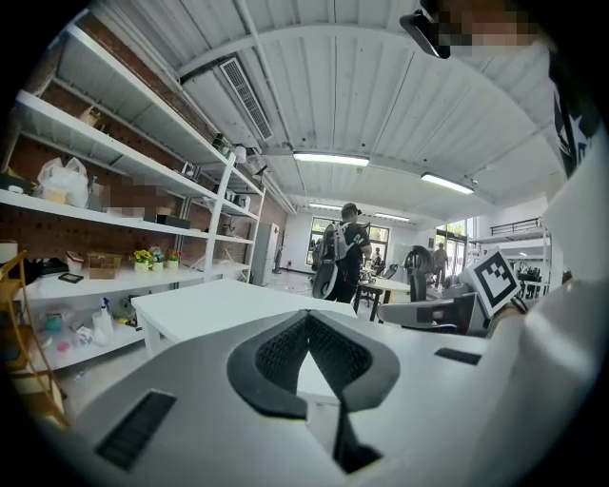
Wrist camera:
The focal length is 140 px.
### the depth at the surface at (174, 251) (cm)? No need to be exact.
Roughly 118 centimeters.

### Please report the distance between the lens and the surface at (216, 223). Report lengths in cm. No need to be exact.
About 143 centimeters from the camera.

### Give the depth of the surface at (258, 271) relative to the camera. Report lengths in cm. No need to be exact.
About 318 centimeters from the camera.

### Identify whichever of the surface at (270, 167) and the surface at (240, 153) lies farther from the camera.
That would be the surface at (270, 167).

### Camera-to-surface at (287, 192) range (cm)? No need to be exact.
It's roughly 442 centimeters from the lens.

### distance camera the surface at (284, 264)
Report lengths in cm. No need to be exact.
Roughly 553 centimeters.

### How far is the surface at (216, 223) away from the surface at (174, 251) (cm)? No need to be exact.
Just about 55 centimeters.

